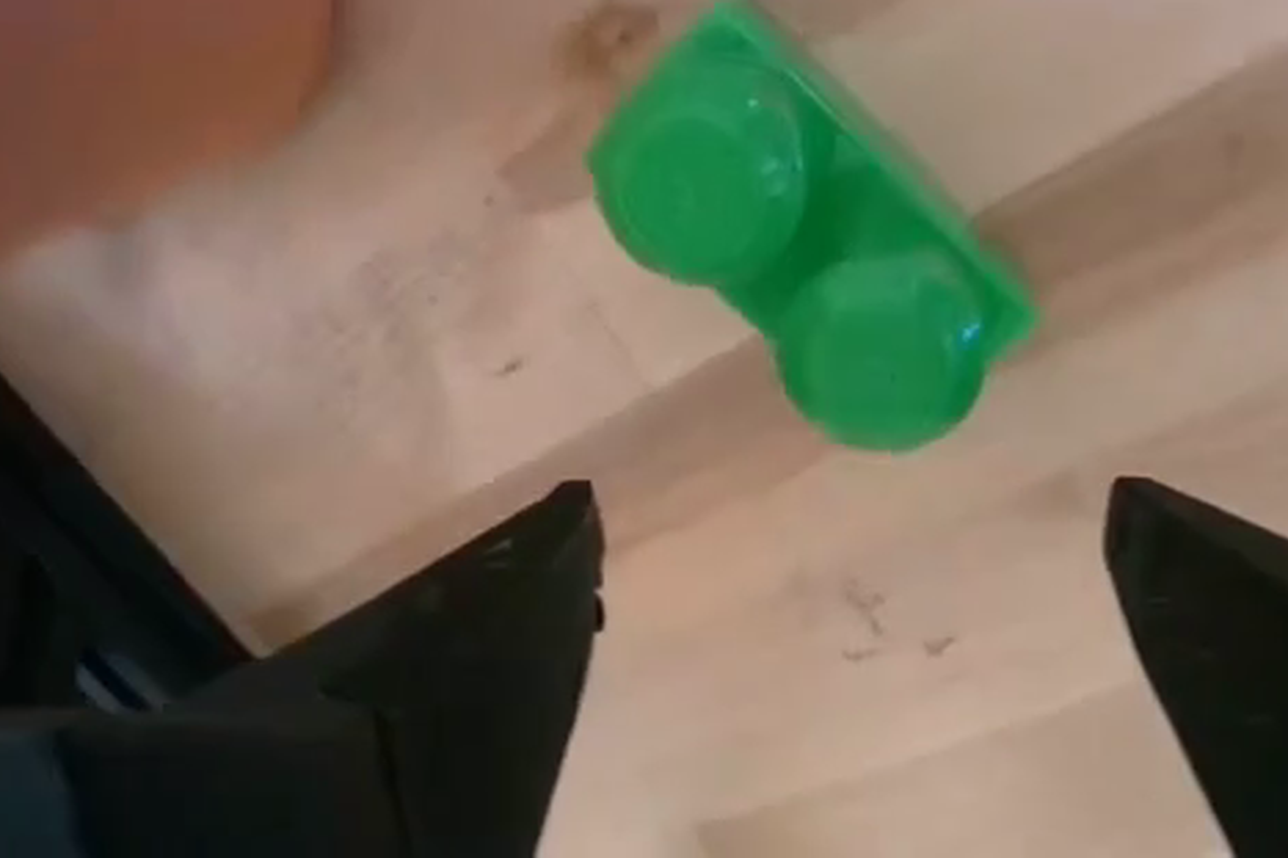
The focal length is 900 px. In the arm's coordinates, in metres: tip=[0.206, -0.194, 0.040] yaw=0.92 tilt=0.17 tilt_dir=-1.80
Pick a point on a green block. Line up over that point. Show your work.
Green block: pixel (768, 200)
Going straight down, the gripper lands at: (872, 354)
Gap right in the picture ≈ -0.013 m
Gap up in the picture ≈ 0.035 m
Picture right, in the arm's axes = (cos(yaw), sin(yaw)) = (cos(0.92), sin(0.92)) = (0.606, 0.796)
Picture up, in the arm's axes = (-sin(yaw), cos(yaw)) = (-0.796, 0.606)
Move = gap right * picture right + gap up * picture up = -0.013 * (0.606, 0.796) + 0.035 * (-0.796, 0.606) = (-0.036, 0.011) m
Goal = tip + move = (0.206, -0.194) + (-0.036, 0.011) = (0.170, -0.183) m
Distance to move = sqrt((-0.036)^2 + 0.011^2) = 0.038 m
Lined up already (within 0.02 m)? 0.038 >= 0.02, so no
